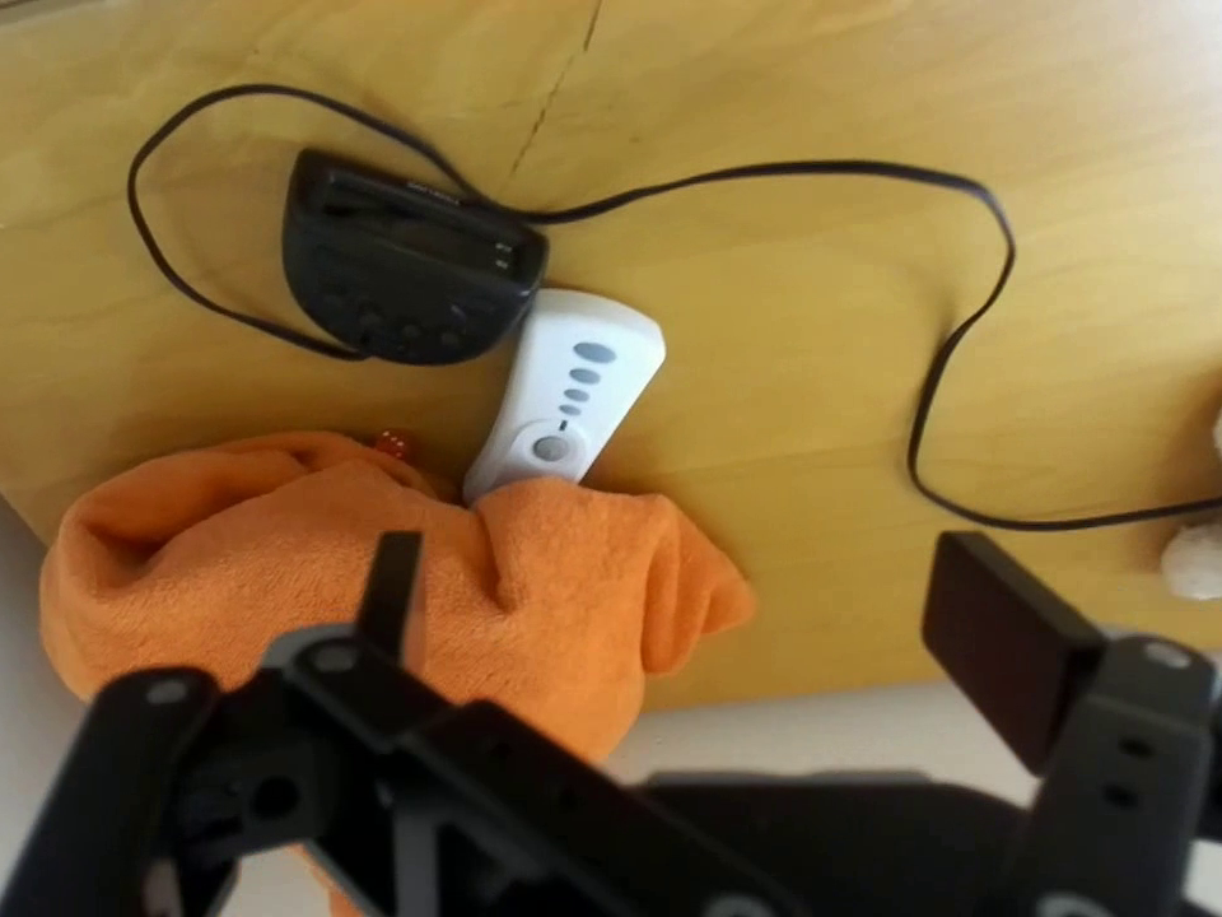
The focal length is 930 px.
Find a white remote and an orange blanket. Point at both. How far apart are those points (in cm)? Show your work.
White remote: pixel (591, 354), depth ≈ 37.5 cm
Orange blanket: pixel (211, 552), depth ≈ 36.8 cm
Gap in the image plane ≈ 17.0 cm
Depth gap = 37.5 - 36.8 = 0.7 cm
Total distance = √(gap in the image plane² + depth gap²) = √(17.0² + 0.7²) = 17.0 cm
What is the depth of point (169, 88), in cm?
33.4
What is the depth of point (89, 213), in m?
0.366
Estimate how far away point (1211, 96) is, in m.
0.334
